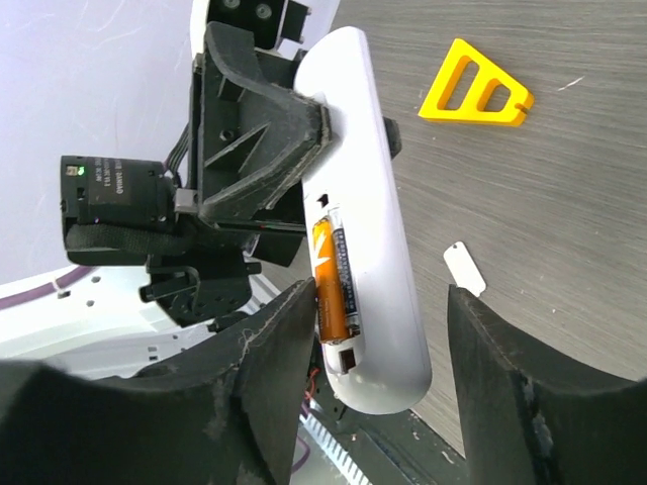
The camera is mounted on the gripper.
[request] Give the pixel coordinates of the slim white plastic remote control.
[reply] (x=373, y=232)
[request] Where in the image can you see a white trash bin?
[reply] The camera can't see the white trash bin from here.
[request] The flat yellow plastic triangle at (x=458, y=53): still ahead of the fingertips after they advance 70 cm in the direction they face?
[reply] No.
